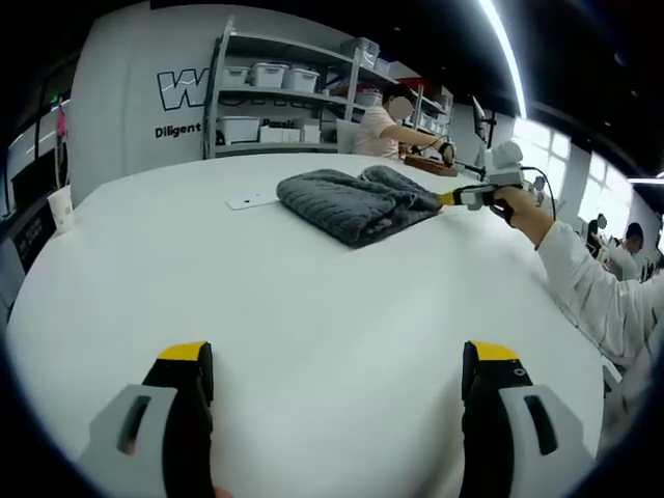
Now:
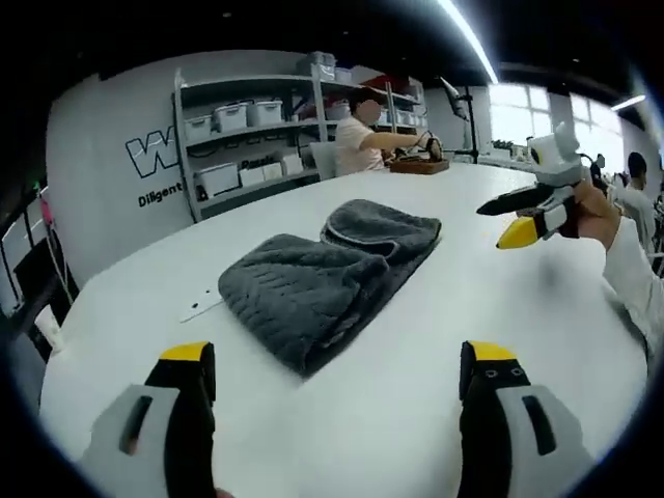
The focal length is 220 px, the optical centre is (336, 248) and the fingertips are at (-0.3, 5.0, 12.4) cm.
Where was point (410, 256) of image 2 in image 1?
[422, 209]
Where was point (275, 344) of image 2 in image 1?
[334, 222]
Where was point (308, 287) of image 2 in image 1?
[359, 198]
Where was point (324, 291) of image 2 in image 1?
[370, 201]
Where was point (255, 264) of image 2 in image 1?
[313, 179]
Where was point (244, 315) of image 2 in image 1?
[308, 204]
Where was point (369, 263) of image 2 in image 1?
[402, 194]
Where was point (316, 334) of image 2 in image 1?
[370, 218]
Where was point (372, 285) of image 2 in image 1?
[400, 210]
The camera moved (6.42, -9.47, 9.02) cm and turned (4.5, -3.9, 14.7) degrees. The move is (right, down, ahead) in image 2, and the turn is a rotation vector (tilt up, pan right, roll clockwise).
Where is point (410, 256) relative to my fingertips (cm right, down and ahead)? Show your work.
In image 1: (422, 209)
Lens distortion: too large to triangulate
Depth by eye ≈ 27.6 cm
Right of the camera ≈ 9.7 cm
Down from the camera ≈ 1.1 cm
Offset = (right, down, depth) − fingertips = (9.7, 1.1, 27.6) − (-0.3, 5.0, 12.4) = (10.0, -3.9, 15.2) cm
Between the fingers? no
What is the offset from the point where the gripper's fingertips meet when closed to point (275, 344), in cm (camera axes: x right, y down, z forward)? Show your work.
In image 1: (334, 222)
Lens distortion: too large to triangulate
Depth by eye ≈ 16.8 cm
Right of the camera ≈ -5.1 cm
Down from the camera ≈ 8.2 cm
Offset = (right, down, depth) − fingertips = (-5.1, 8.2, 16.8) − (-0.3, 5.0, 12.4) = (-4.8, 3.2, 4.4) cm
Between the fingers? no
